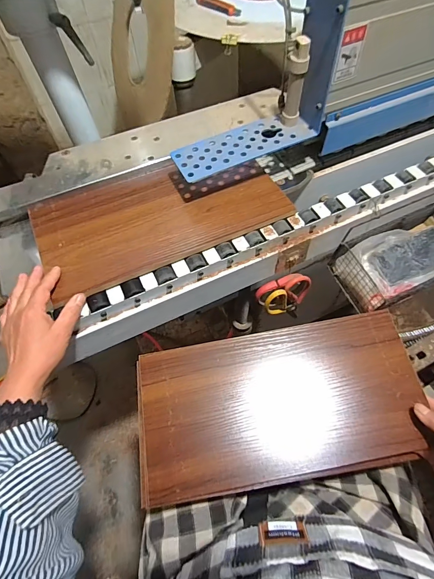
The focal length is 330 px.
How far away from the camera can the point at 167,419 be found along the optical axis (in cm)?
44.3

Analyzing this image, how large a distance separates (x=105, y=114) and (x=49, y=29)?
173.5cm

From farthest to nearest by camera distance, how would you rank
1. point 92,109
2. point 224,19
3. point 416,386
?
point 92,109, point 224,19, point 416,386

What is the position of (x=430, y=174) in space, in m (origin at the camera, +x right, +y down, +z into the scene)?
(0.380, -0.204, 0.578)

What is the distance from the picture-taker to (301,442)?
0.431 m

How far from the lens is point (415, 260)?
64.2 centimetres

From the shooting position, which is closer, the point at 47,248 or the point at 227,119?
the point at 47,248

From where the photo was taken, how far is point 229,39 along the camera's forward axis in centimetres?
86.4

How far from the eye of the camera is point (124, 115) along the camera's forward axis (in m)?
1.279

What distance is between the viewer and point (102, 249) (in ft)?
1.640

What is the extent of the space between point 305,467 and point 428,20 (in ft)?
2.496

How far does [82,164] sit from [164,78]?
537 millimetres

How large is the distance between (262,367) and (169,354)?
13.7cm

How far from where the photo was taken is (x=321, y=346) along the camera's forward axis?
0.477 m

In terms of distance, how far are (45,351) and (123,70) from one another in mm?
1162

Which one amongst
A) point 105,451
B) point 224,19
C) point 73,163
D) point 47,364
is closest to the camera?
point 47,364

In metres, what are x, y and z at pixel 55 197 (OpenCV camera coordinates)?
(-0.264, -0.150, 0.551)

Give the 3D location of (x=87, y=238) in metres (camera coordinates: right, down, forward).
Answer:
(-0.196, -0.077, 0.509)

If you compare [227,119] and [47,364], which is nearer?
[47,364]

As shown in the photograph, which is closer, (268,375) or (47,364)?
(47,364)

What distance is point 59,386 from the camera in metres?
1.329

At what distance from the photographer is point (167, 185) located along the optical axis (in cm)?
55.9

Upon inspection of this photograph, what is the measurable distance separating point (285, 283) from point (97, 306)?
32.5 cm
